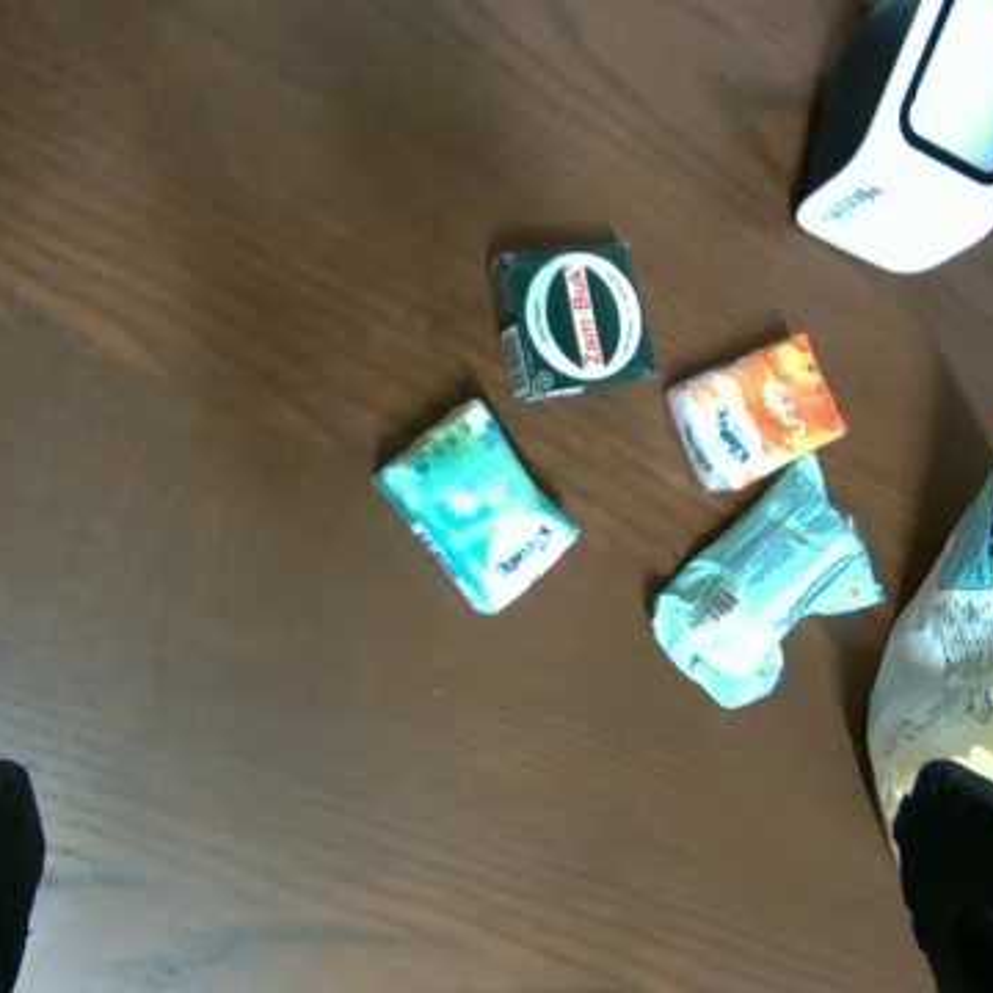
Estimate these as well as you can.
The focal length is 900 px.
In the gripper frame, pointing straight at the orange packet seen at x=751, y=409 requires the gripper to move down.
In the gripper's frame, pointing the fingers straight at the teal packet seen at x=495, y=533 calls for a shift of 1 centimeter to the right and 10 centimeters down.
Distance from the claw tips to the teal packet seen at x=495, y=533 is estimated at 27 centimeters.
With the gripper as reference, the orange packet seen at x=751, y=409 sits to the right.
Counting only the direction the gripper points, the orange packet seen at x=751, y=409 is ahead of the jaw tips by 32 centimeters.
